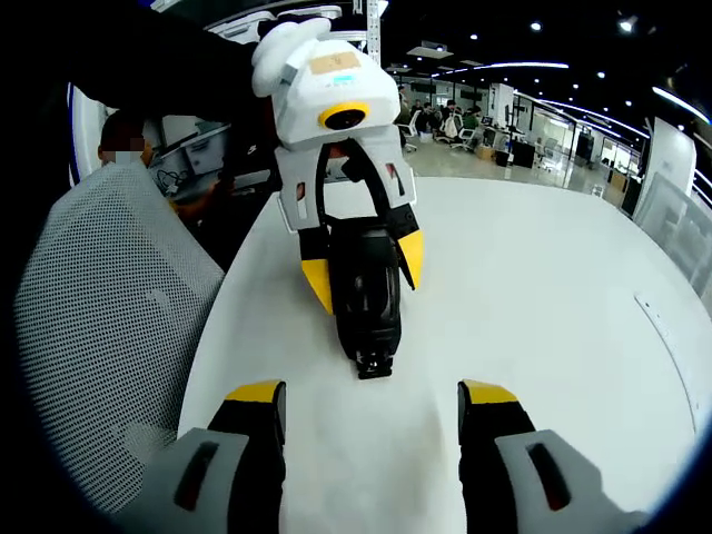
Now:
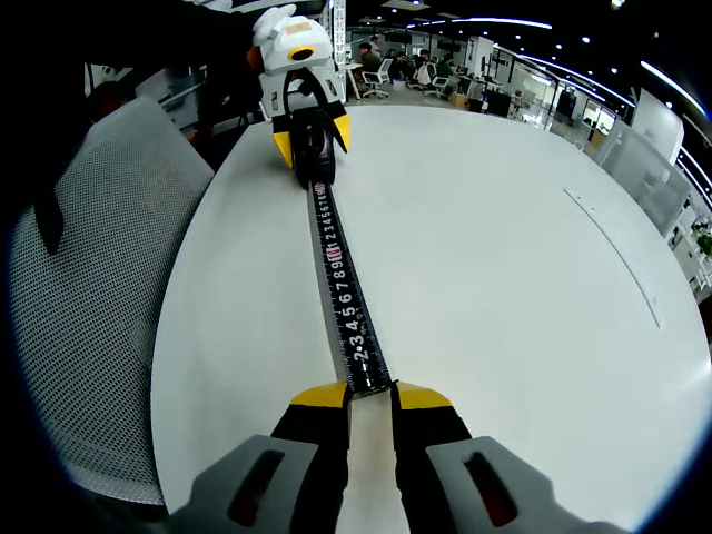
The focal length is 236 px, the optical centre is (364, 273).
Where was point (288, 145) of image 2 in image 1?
[326, 286]
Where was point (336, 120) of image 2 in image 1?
[402, 241]
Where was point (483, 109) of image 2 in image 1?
[509, 161]
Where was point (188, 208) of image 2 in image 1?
[189, 329]
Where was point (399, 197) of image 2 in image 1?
[487, 375]
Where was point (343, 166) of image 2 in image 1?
[404, 303]
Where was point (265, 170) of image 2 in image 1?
[290, 292]
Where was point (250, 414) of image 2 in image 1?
out of view
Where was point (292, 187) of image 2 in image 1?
[332, 343]
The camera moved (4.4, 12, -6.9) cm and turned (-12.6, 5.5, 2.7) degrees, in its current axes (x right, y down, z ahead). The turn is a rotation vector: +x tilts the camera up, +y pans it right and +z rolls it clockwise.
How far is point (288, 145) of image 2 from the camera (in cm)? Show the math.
Same point in image 1: (326, 286)
Lens distortion: too large to triangulate
Depth ≈ 23.6 cm
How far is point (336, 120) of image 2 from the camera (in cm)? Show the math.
Same point in image 1: (402, 241)
Lens distortion: too large to triangulate
Depth ≈ 23.7 cm
